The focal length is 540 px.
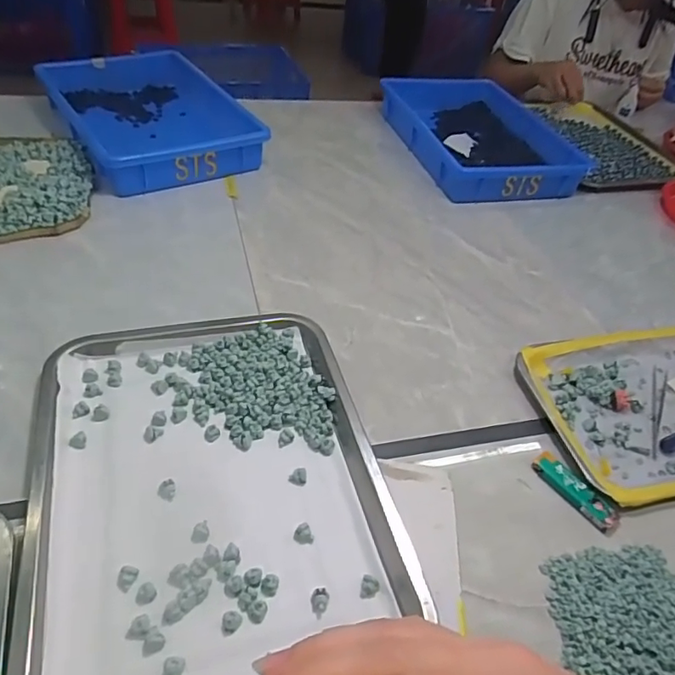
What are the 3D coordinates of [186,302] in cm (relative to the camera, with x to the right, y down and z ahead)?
(-17.1, -4.0, 60.7)

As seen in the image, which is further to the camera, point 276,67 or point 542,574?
point 276,67

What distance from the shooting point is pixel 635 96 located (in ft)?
4.063

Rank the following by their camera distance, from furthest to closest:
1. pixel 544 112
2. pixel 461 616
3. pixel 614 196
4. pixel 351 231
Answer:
pixel 544 112 → pixel 614 196 → pixel 351 231 → pixel 461 616

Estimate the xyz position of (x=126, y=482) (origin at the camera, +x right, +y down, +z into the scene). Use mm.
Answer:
(-169, 116, 430)

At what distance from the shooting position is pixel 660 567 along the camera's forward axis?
0.431 m

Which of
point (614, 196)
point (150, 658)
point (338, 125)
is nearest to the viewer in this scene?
point (150, 658)

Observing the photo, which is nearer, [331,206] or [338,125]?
[331,206]

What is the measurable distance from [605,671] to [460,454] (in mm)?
191

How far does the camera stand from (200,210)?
0.755 metres

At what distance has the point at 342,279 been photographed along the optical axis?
26.12 inches

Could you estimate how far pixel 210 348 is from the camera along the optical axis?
0.538 metres

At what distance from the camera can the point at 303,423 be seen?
48.3 centimetres

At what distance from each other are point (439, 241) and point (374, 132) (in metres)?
0.399

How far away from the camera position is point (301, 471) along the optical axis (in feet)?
1.462

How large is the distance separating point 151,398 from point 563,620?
15.03 inches

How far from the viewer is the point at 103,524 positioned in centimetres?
40.0

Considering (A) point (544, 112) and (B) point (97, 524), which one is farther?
(A) point (544, 112)

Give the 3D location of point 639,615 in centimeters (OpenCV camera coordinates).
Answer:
(22.3, 20.4, 39.5)

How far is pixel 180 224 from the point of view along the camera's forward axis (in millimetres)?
725

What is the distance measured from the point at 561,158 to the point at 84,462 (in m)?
0.906

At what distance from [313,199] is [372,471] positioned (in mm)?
491

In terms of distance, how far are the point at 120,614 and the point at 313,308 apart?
354mm
